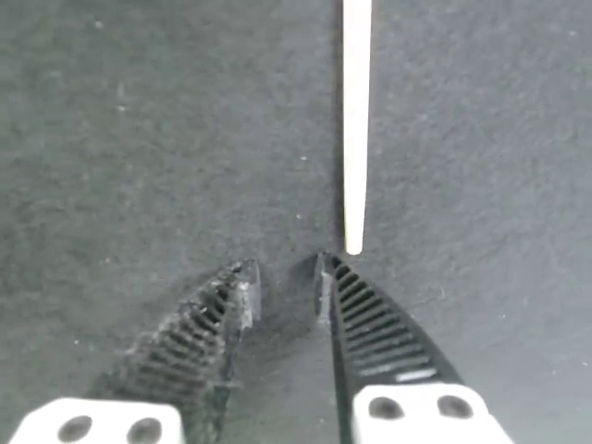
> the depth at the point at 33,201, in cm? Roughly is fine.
10 centimeters.
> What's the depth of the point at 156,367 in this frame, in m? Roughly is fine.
0.09 meters.
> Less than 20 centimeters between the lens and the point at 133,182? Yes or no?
Yes.
